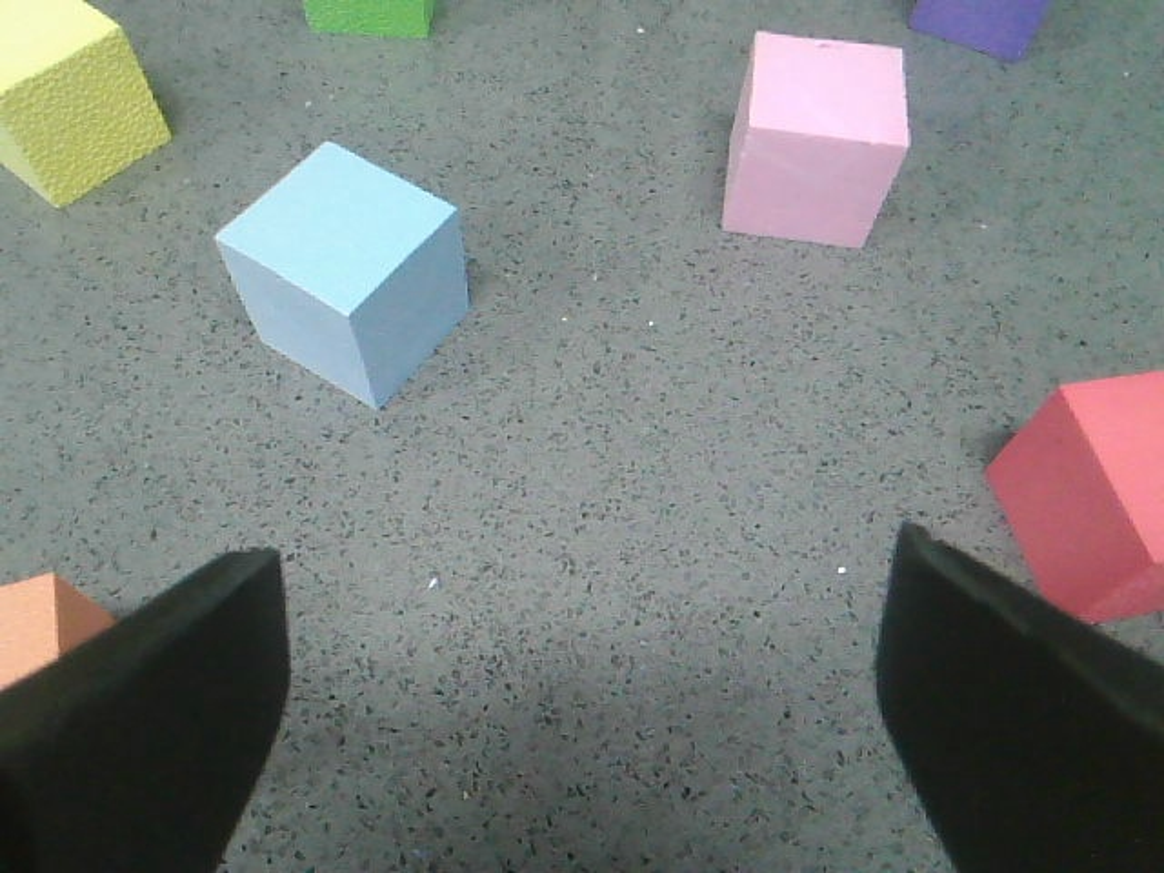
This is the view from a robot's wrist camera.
If the box drawn around the yellow cube at [79, 110] is expanded until it covers the purple cube at [1001, 28] too, which vertical edge of the box stays where it was, the left or right one? -> Left
Which side of the purple cube at [1001, 28], right or left from the camera's view, is nearer to the yellow cube at [79, 110] for a hand to reach in? -> Left
